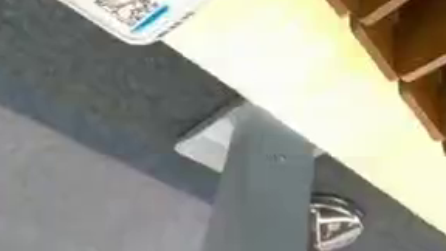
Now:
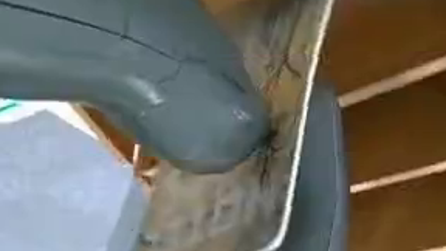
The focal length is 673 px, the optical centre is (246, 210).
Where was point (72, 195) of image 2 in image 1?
out of view
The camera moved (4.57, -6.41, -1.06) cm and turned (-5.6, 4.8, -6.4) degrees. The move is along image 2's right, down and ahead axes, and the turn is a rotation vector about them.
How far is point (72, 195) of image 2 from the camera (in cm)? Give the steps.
Same point in image 1: out of view, so can't triangulate
Depth ≈ 218.3 cm
